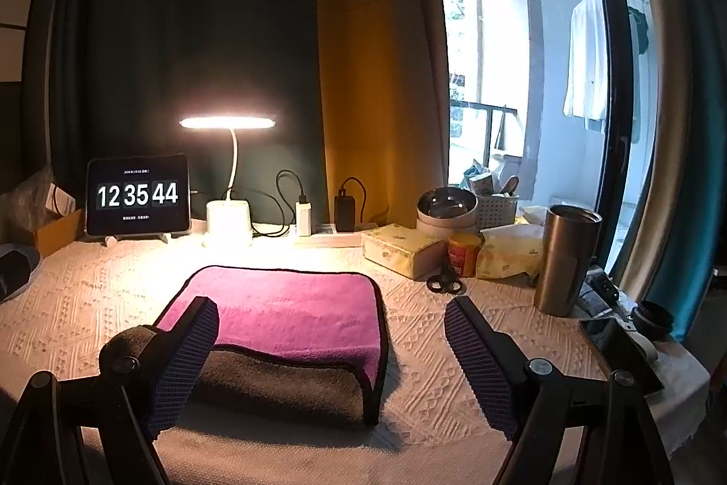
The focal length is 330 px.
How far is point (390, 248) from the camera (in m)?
0.537
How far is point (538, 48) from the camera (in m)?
1.822
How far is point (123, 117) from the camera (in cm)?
63.0
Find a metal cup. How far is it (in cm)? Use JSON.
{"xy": [570, 236], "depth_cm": 34.9}
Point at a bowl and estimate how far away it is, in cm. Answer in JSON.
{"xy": [443, 207], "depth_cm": 61.4}
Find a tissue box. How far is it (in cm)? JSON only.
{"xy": [410, 253], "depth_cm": 50.5}
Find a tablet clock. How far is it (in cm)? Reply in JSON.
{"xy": [139, 195], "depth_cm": 62.0}
